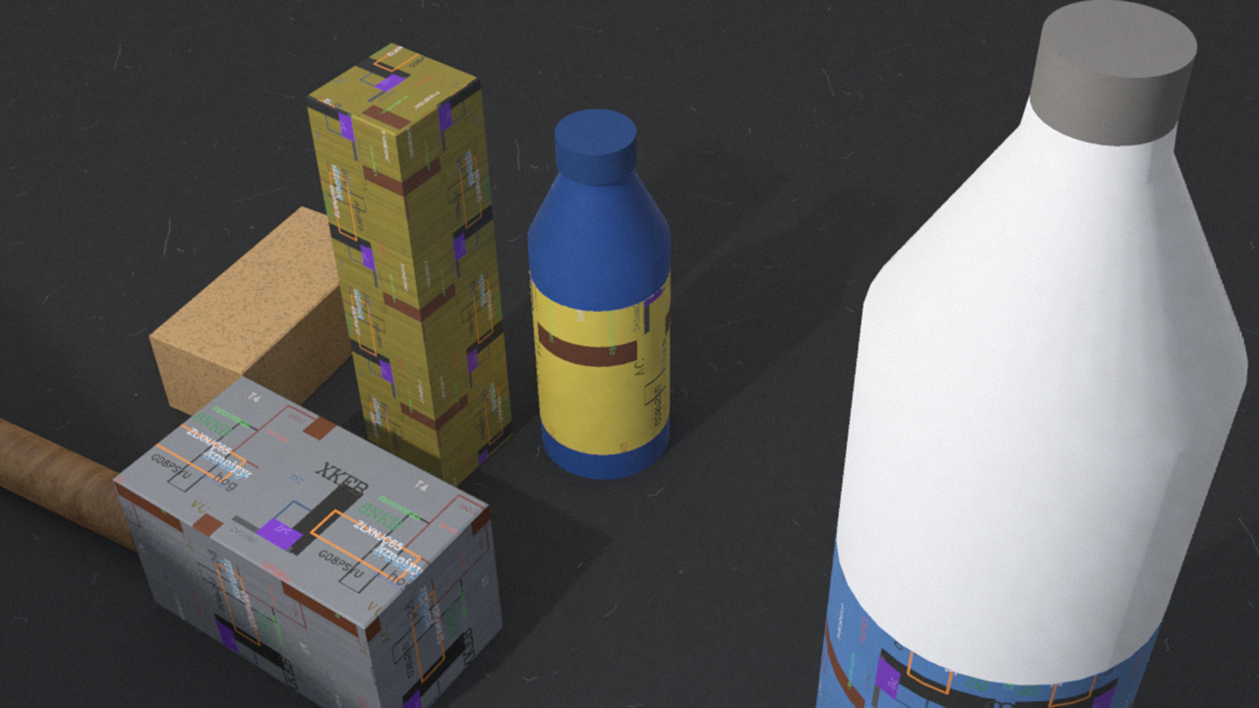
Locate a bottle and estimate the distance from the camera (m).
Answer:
(1038,400), 0.323 m

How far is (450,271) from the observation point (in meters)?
0.573

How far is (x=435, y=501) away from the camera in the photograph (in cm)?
53.8

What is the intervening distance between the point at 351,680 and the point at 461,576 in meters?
0.052

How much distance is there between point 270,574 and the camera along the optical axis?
0.516 metres

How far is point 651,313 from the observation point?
59.1cm

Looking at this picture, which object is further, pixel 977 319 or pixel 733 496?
pixel 733 496

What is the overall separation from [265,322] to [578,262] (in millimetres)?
163

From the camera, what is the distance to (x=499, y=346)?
0.623 meters

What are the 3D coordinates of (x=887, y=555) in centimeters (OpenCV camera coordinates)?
(6.3, 4.9, 37.3)

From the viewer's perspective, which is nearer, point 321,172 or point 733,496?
point 321,172

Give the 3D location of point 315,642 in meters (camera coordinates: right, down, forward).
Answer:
(-0.109, 0.100, 0.527)

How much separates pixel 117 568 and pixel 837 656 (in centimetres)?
32.2

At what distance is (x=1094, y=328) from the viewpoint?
317mm

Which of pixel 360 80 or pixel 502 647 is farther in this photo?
pixel 502 647

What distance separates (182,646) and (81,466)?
9.1 cm

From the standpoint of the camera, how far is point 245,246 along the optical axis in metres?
0.763

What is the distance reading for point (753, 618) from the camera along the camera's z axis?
587 millimetres
